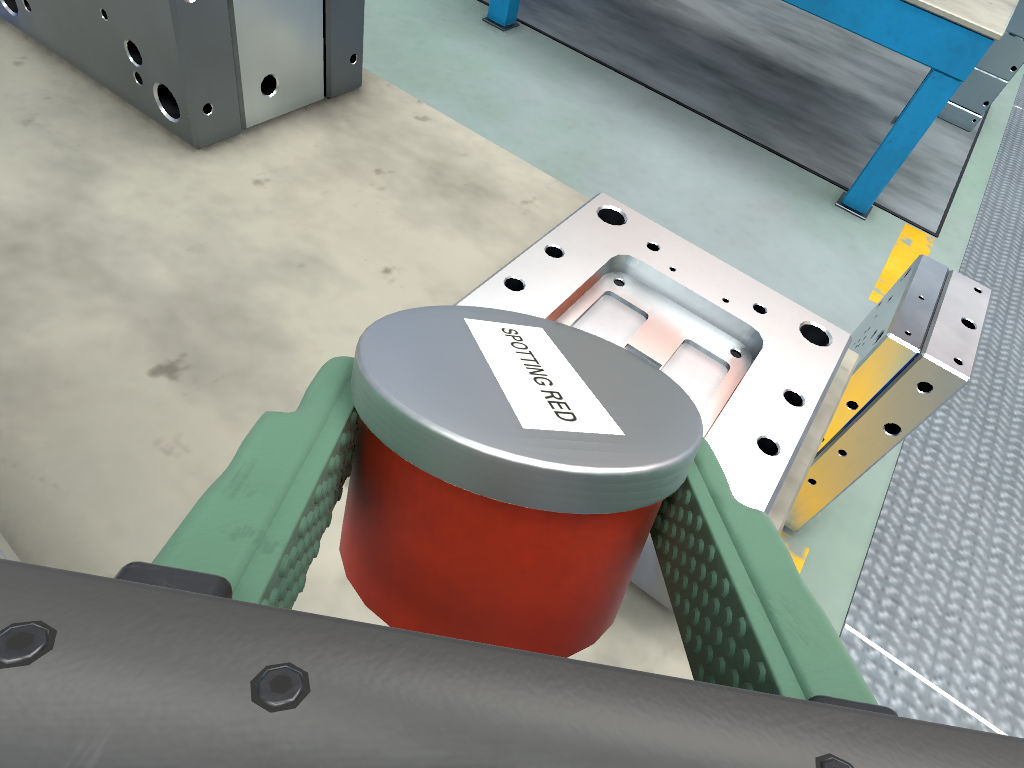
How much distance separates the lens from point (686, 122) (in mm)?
2170

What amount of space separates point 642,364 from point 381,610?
0.080 meters

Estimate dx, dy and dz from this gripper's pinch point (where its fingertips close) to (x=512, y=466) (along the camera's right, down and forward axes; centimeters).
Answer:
(0.0, 0.2, -4.7)

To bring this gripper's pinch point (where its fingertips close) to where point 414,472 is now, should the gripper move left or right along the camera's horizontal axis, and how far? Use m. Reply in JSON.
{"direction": "left", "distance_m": 0.017}

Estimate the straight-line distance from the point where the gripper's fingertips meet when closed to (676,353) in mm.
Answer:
426

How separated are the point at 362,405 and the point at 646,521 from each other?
59 mm

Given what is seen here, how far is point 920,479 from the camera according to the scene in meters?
1.348

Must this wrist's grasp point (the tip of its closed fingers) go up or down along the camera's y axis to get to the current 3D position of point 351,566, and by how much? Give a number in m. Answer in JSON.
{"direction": "down", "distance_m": 0.027}

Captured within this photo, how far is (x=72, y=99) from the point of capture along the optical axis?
67.7 cm

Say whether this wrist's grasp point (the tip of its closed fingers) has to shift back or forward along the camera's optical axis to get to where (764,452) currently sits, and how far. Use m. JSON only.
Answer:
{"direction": "forward", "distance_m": 0.337}

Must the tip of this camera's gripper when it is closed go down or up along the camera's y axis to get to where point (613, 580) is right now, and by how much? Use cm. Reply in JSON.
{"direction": "down", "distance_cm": 2.8}

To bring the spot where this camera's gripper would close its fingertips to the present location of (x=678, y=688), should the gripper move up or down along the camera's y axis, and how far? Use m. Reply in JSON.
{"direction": "down", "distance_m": 0.019}

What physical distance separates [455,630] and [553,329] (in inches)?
2.96

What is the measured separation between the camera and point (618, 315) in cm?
56.9

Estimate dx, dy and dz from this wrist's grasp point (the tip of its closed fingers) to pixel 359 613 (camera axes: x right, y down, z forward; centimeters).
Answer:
(-9.5, 13.2, 25.6)

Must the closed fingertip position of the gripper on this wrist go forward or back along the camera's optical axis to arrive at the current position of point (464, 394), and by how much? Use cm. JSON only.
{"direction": "back", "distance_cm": 3.2}

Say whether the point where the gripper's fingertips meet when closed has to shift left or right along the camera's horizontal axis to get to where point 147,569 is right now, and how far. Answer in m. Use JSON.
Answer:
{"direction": "left", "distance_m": 0.041}

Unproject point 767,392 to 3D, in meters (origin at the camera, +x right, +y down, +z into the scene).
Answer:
(0.198, 0.007, 0.509)

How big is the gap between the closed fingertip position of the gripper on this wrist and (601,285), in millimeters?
448

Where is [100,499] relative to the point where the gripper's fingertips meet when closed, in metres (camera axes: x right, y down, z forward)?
(-0.263, 0.063, 0.268)
